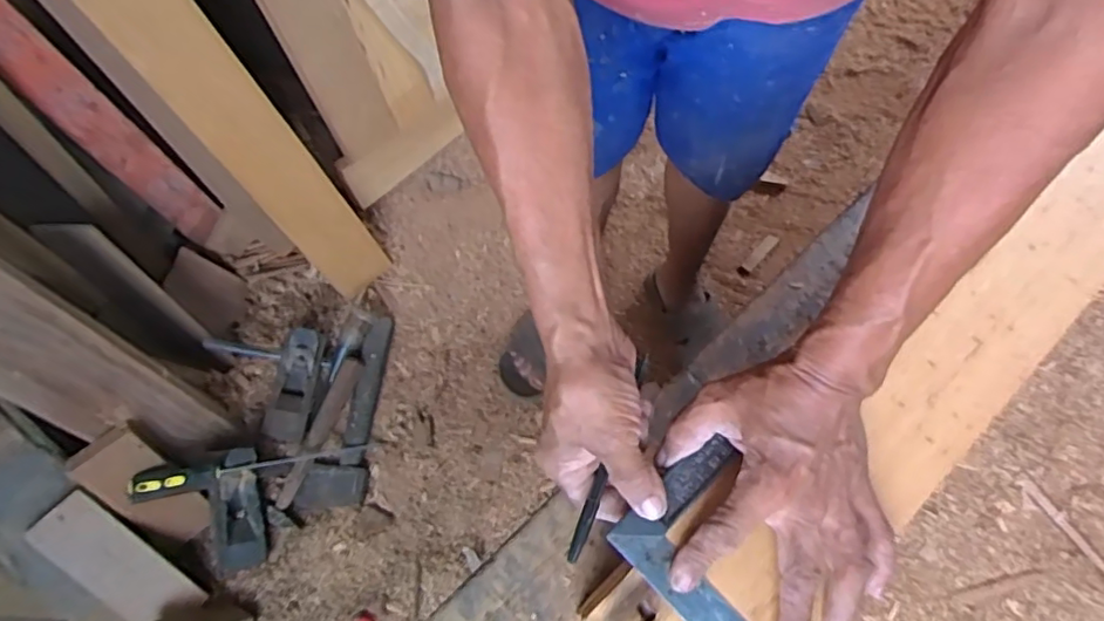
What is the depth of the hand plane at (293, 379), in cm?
109.0
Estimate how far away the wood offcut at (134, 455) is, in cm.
91.5
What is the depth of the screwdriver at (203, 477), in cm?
99.1
